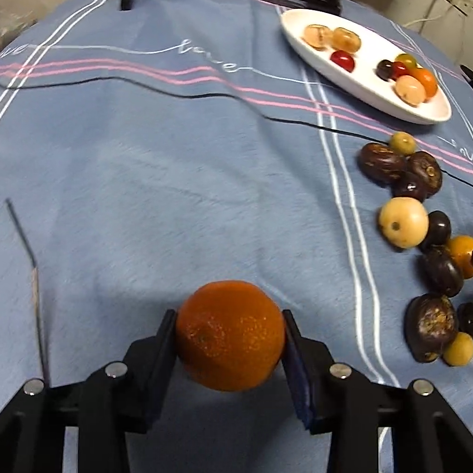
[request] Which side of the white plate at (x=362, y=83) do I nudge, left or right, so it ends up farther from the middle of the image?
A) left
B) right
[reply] A) left
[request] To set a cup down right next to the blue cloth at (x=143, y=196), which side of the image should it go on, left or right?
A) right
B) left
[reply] B) left
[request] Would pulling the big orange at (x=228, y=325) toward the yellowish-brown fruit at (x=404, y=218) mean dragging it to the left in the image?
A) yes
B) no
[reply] B) no
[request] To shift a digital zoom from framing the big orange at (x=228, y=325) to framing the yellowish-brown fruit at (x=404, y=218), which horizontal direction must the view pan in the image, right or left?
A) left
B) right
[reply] B) right
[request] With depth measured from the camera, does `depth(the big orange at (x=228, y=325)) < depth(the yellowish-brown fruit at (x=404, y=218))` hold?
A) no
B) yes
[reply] B) yes
